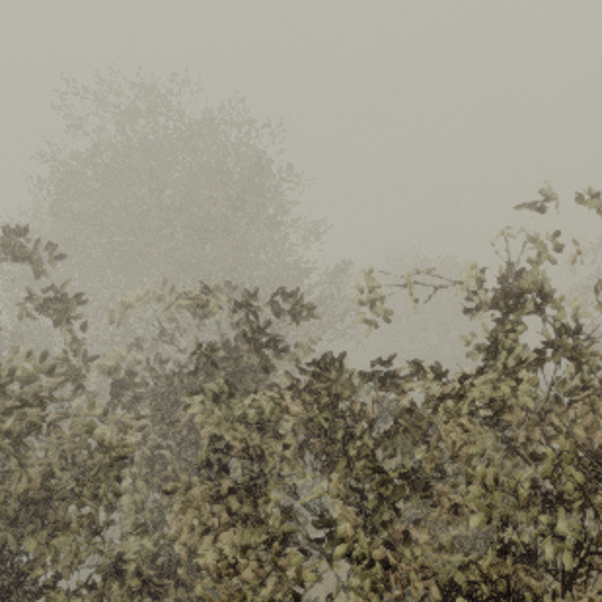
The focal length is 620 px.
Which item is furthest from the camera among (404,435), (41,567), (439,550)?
(41,567)

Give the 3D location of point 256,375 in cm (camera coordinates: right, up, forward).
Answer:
(-62, -98, 929)

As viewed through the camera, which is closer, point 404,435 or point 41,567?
point 404,435

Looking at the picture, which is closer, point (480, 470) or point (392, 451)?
point (480, 470)

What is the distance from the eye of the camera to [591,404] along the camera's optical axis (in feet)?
17.0

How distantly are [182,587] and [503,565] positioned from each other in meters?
5.31

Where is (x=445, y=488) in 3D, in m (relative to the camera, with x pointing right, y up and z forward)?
(1.20, -1.49, 5.39)

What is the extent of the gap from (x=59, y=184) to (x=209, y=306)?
620 inches

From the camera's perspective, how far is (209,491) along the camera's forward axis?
19.9ft

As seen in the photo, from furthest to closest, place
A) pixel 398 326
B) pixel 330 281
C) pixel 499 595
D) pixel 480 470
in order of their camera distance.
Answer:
pixel 398 326, pixel 330 281, pixel 499 595, pixel 480 470

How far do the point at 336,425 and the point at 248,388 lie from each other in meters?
2.60

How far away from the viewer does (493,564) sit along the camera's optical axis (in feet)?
17.5

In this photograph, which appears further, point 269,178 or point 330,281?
point 330,281

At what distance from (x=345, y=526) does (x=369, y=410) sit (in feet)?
6.17

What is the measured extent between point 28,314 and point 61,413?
162cm

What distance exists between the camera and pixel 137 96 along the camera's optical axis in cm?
2034

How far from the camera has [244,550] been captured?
5427 millimetres

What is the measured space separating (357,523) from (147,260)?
61.3 ft

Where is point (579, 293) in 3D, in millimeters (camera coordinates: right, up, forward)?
(12299, 452, 27083)

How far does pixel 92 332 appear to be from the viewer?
21812 millimetres

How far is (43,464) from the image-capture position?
7.31m

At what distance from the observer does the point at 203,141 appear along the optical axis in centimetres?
2120
